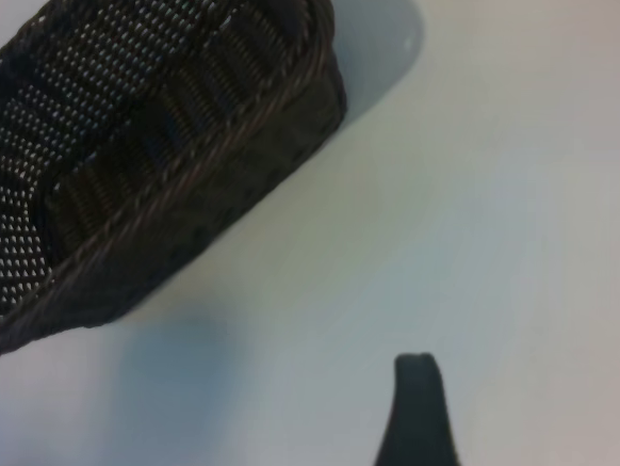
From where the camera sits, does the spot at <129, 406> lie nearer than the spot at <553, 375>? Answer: No.
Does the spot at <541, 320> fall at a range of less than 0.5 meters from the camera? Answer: Yes.
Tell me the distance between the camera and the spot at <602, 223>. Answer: 0.293 meters.
